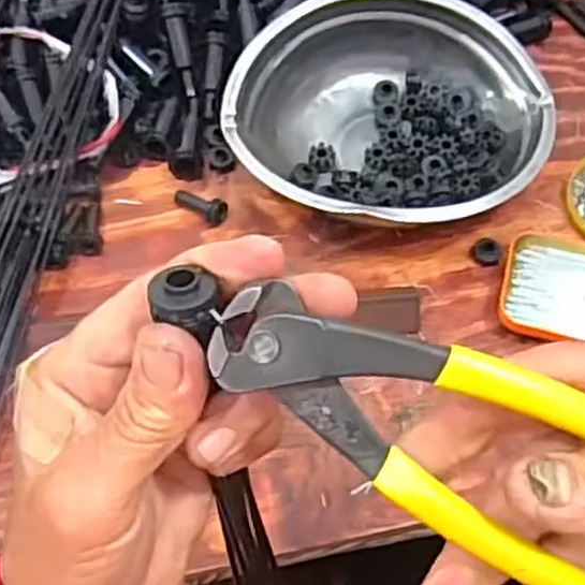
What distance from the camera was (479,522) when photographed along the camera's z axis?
22.3cm

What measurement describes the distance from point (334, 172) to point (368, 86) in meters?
0.09

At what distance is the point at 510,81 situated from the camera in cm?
57.7

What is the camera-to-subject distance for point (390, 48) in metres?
0.61

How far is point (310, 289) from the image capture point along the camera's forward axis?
0.728 feet

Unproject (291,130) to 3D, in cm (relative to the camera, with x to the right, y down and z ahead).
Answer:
(0.0, -11.9, 59.6)

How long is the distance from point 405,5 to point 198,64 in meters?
0.16

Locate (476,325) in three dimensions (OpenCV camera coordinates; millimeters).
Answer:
(123, 22, 530)

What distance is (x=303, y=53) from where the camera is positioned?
22.97 inches

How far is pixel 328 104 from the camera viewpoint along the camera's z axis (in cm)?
61.1

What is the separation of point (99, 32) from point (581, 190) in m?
0.37

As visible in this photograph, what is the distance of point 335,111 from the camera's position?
2.005 feet

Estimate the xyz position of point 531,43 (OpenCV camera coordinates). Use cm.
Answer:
(19.8, -20.5, 66.2)

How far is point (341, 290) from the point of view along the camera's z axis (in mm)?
224

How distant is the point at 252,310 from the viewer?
216mm
